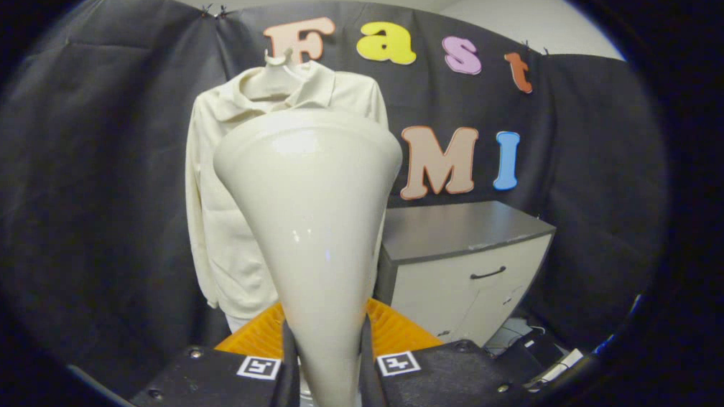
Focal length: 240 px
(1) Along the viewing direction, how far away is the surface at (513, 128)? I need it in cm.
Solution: 89.5 cm.
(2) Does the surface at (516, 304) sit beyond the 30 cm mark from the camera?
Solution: Yes.
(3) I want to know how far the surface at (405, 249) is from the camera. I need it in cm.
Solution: 47.7 cm.
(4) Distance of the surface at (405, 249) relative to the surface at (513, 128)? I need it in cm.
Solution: 92.4 cm.
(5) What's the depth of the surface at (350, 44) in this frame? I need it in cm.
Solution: 69.1 cm.
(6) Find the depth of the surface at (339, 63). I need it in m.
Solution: 0.709 m.
